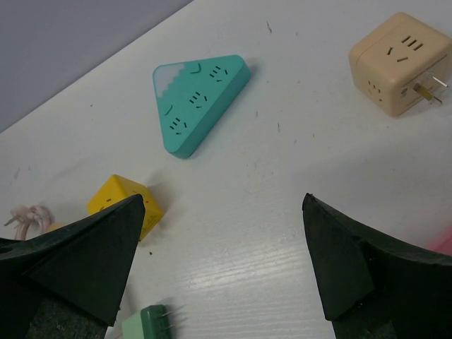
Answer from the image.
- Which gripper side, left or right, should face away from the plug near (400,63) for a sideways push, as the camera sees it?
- Left.
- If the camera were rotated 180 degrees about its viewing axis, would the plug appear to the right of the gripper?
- No.
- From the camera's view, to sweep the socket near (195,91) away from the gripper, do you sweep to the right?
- No.
